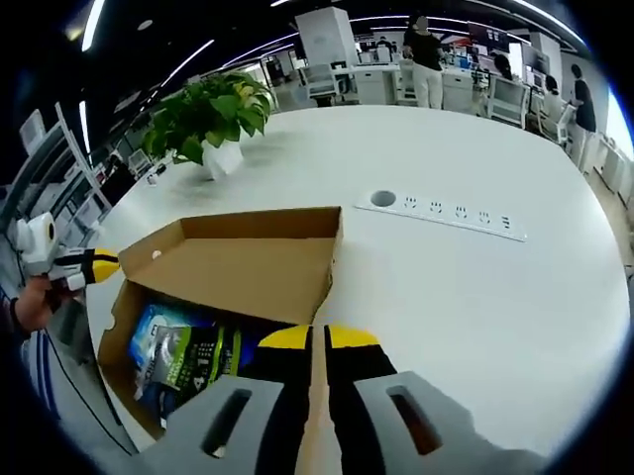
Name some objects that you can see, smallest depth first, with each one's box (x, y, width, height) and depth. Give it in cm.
1. black green snack bag: [137, 326, 105, 97], 15.0 cm
2. white power strip: [356, 190, 171, 52], 24.3 cm
3. green potted plant: [144, 73, 126, 106], 38.4 cm
4. white office chair: [397, 59, 20, 43], 204.6 cm
5. white desk: [332, 63, 141, 50], 215.9 cm
6. white office chair: [299, 64, 38, 35], 247.5 cm

